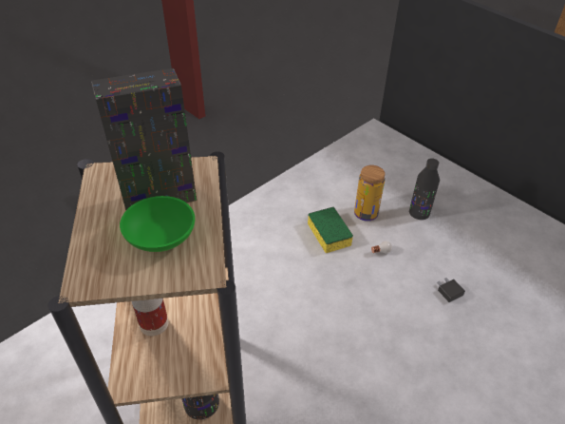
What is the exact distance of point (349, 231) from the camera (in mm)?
1316

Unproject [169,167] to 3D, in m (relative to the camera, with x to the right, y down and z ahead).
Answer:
(-0.138, -0.054, 0.678)

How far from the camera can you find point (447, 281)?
4.034ft

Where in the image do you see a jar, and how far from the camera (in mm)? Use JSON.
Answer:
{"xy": [369, 193], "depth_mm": 1323}

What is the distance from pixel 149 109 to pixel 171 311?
38.8 cm

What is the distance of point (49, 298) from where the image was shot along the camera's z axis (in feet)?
7.467

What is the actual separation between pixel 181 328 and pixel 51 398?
0.368 metres

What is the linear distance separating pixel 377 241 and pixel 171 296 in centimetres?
80.8

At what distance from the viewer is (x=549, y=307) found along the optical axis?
1.201 m

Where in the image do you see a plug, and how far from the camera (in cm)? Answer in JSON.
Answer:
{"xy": [450, 290], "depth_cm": 121.1}

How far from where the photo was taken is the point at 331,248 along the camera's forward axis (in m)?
1.307

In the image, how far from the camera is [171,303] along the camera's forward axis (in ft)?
2.951

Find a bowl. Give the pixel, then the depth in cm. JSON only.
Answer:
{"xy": [158, 223], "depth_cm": 69.2}

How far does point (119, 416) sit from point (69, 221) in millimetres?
1971

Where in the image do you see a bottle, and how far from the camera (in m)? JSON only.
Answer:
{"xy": [424, 190], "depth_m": 1.335}

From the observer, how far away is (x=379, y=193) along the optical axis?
52.37 inches

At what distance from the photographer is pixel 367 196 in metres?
1.331

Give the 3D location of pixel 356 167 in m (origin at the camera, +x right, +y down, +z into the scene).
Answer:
(0.214, -0.127, 1.554)
